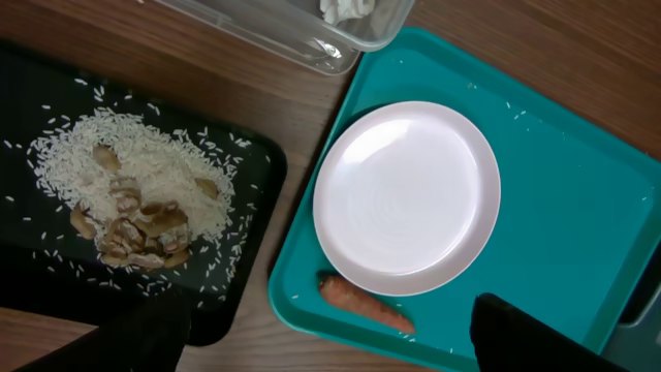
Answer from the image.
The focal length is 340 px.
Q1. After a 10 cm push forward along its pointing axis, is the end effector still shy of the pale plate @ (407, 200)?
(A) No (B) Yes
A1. B

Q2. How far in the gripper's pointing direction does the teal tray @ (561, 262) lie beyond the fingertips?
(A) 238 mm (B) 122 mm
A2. A

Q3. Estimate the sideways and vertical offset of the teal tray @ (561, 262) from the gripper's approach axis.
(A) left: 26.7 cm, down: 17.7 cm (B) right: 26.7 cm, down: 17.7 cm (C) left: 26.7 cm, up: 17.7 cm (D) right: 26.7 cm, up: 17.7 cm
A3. B

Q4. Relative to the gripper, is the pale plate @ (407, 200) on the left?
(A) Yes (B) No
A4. B

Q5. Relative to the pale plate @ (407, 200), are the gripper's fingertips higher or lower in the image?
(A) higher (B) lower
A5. B

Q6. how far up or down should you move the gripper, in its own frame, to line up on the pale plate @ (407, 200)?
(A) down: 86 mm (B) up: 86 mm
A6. A

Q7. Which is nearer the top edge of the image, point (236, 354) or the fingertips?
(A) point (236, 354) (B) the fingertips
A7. B

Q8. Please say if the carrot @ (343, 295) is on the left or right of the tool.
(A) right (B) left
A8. A

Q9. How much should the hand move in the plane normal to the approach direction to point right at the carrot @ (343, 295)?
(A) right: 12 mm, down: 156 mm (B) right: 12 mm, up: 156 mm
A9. A

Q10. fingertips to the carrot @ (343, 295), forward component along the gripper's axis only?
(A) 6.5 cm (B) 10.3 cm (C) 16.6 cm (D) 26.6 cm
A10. C

